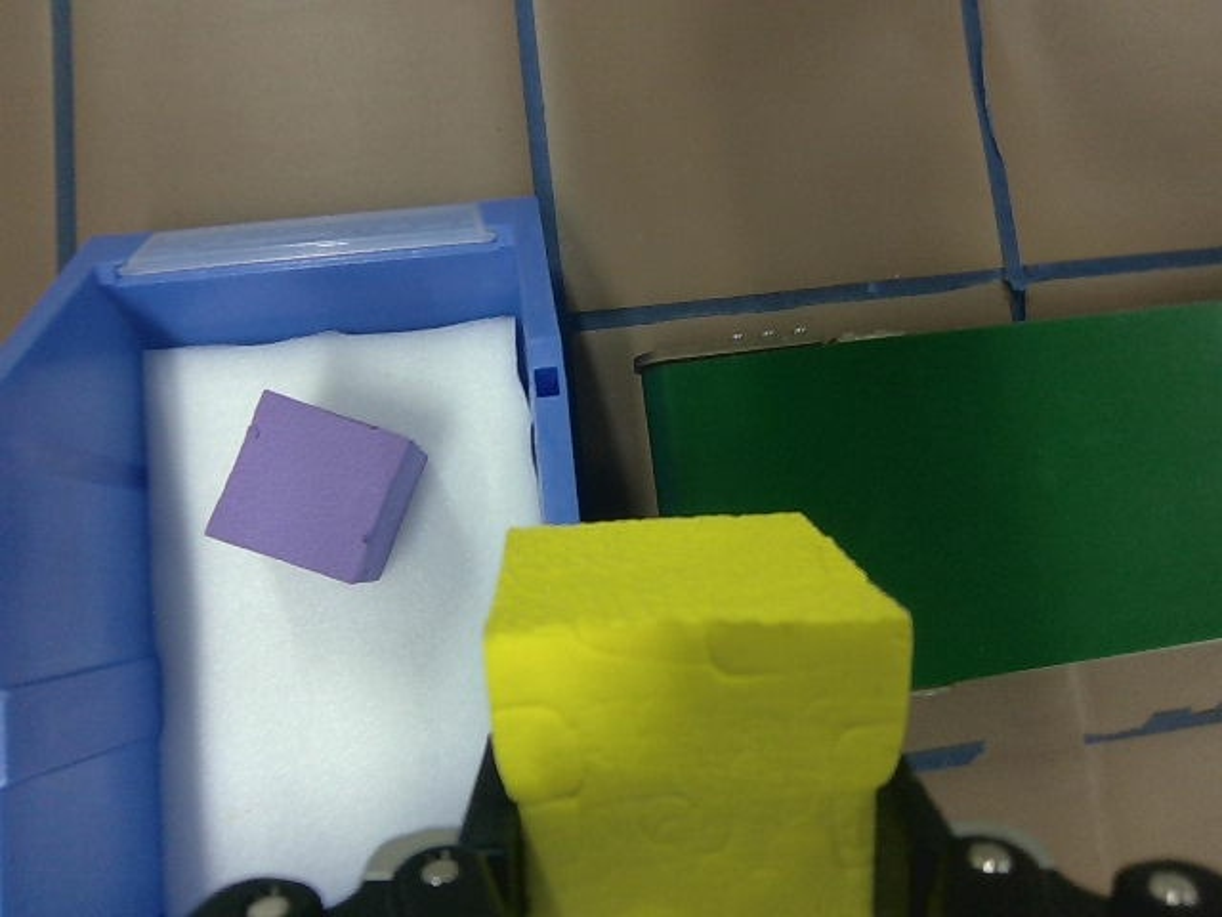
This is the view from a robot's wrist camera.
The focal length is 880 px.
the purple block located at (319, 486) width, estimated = 65 mm
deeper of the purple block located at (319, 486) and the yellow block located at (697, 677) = The purple block
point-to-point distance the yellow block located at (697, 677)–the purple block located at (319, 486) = 247 mm
